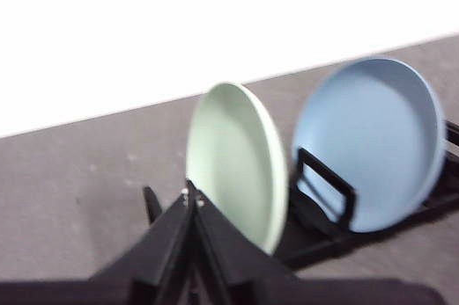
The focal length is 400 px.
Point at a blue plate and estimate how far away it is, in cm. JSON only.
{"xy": [370, 141], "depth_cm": 48.7}
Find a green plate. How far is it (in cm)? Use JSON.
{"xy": [238, 164], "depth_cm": 43.6}
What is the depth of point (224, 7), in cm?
82.1
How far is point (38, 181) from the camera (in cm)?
62.9
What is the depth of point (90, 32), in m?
0.758
